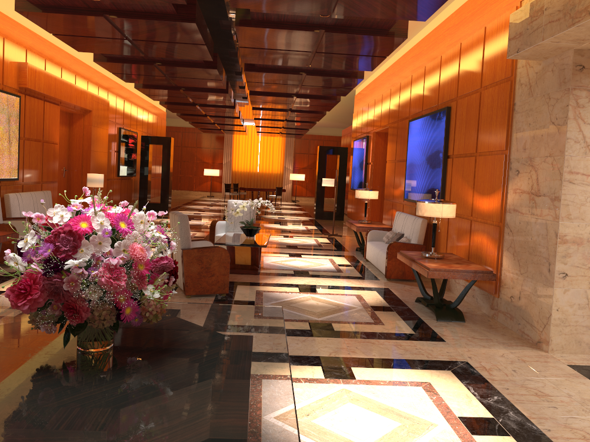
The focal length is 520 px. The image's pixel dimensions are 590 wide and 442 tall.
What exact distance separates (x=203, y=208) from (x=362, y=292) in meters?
13.5

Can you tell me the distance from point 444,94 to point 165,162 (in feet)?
37.9

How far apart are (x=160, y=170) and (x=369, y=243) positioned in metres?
14.3

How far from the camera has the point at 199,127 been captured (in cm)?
2255

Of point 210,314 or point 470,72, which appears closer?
point 210,314

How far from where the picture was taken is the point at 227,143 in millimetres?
28527

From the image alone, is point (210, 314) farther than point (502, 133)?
No

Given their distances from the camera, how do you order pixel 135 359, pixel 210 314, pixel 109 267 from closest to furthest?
pixel 109 267 → pixel 135 359 → pixel 210 314

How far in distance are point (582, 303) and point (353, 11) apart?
368cm

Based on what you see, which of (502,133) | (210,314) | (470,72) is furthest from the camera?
(470,72)

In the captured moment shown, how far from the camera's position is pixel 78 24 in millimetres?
6645

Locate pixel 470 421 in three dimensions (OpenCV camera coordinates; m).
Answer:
(1.11, 1.27, 3.35)

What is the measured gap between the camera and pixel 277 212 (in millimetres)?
19893

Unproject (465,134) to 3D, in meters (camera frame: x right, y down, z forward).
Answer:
(2.24, -1.14, 6.83)

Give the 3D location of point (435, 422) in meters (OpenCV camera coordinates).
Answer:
(0.87, 1.26, 3.31)

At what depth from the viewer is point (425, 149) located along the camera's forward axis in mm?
8368

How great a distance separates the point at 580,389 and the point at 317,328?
227cm

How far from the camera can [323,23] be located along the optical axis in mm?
6371

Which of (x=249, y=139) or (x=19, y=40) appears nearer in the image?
(x=19, y=40)

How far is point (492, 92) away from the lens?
607cm

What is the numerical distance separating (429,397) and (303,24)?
4.63m

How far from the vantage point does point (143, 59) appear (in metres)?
9.08

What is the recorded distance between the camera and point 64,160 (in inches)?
476
